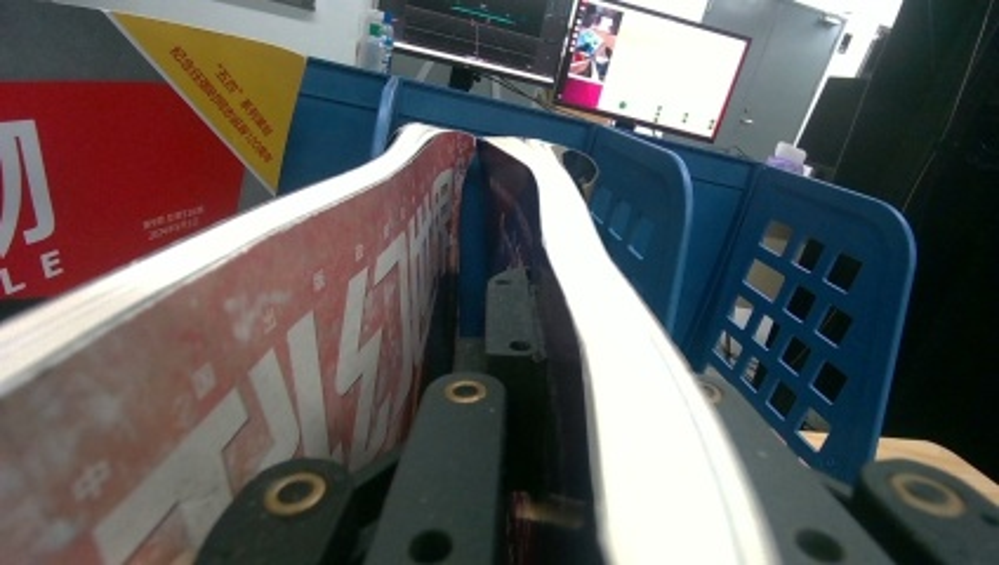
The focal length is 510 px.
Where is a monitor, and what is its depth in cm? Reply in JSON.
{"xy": [651, 64], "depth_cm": 172.6}
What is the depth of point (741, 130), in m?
5.077
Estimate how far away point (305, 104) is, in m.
0.185
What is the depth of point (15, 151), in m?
0.105
